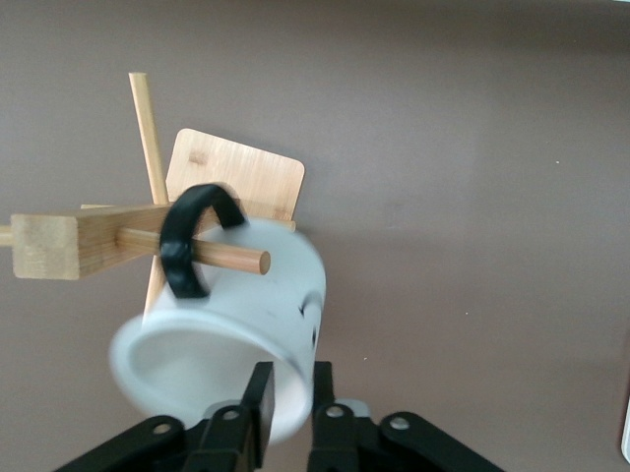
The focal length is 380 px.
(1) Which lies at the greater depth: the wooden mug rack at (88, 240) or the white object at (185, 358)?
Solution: the white object
